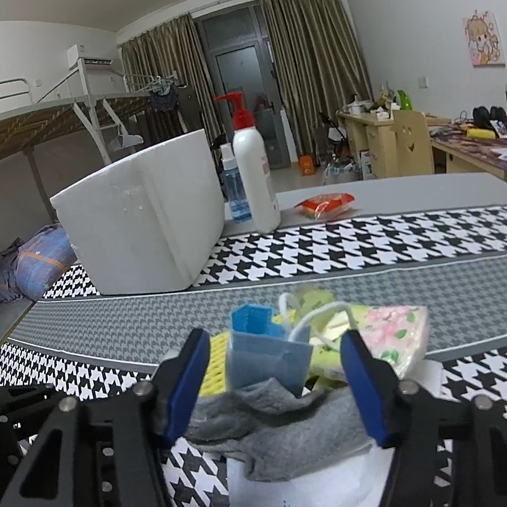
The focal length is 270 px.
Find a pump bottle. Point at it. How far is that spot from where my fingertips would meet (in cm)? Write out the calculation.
Where the fingertips would meet: at (276, 339), depth: about 12.9 cm
Pump bottle: at (254, 170), depth: about 33.9 cm
Forward = object depth - fingertip depth = 33.9 - 12.9 = 21.0 cm
Right of the fingertips: about -2.7 cm
Down from the fingertips: about -15.7 cm
Total distance = sqrt(forward^2 + right^2 + down^2) = sqrt(21.0^2 + (-2.7)^2 + (-15.7)^2) = 26.4 cm
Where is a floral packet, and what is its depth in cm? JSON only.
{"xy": [396, 332], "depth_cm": 12.7}
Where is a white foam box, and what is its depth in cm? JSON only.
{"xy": [139, 222], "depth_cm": 26.1}
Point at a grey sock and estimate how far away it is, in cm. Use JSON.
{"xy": [274, 424], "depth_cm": 12.7}
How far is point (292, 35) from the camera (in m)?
2.683
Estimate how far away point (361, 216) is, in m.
0.368
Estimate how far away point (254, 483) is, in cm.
10.9
